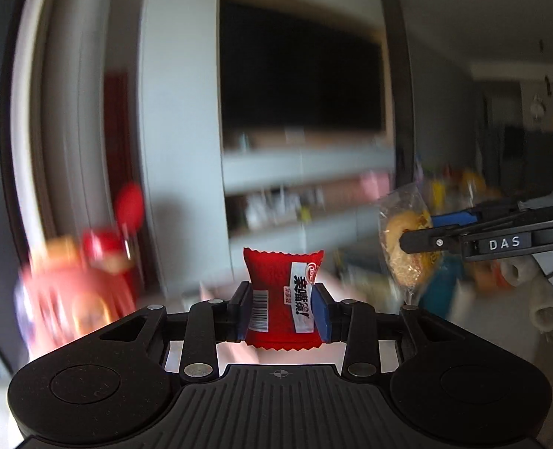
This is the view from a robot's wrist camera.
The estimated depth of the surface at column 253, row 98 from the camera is 5.4 feet.
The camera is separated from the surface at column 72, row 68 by 2.8 feet.
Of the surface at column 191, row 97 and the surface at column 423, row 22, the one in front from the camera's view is the surface at column 191, row 97.
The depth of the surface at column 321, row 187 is 7.8 feet.
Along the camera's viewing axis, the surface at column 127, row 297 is 1.3 feet out.
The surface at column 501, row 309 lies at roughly 1.8 feet from the camera.
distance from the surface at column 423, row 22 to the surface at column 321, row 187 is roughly 8.9 feet
